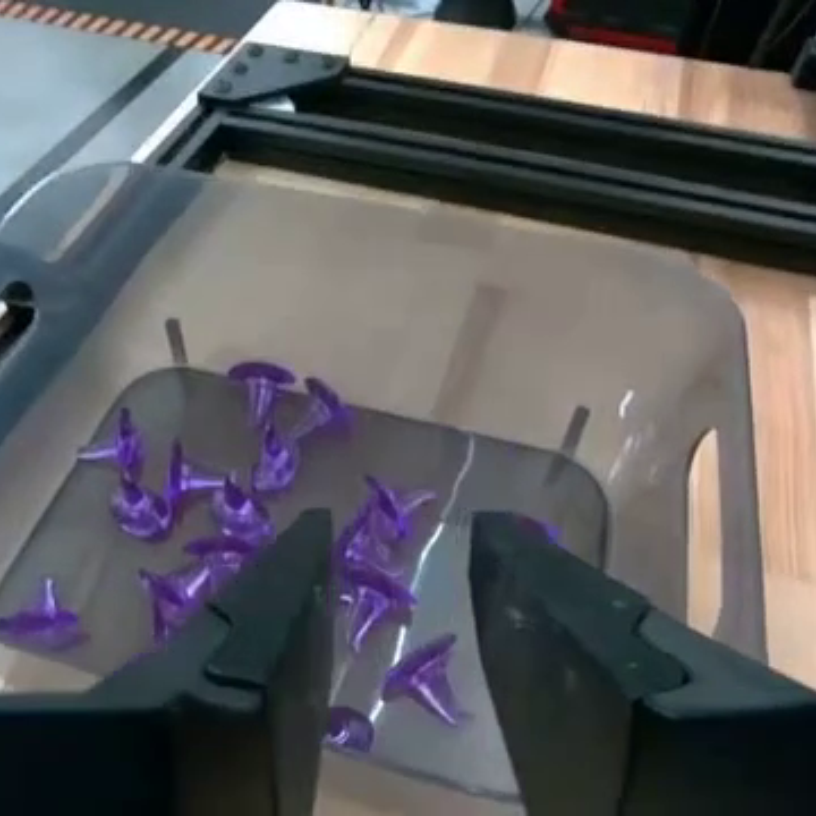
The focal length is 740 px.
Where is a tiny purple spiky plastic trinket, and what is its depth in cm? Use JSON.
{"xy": [121, 449], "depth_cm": 24.7}
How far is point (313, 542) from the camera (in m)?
0.092
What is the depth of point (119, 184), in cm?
22.9
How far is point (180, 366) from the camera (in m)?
0.269
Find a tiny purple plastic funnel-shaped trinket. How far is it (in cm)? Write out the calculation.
Position in the image: (418, 681)
Edges: (382, 690), (447, 681)
Size in the image = sqrt((447 - 382)^2 + (690 - 681)^2) = 66 px
Actual size ≈ 1.8 cm
Depth = focal length * actual size / size in the image = 740 * 1.8 / 66 = 20.2 cm
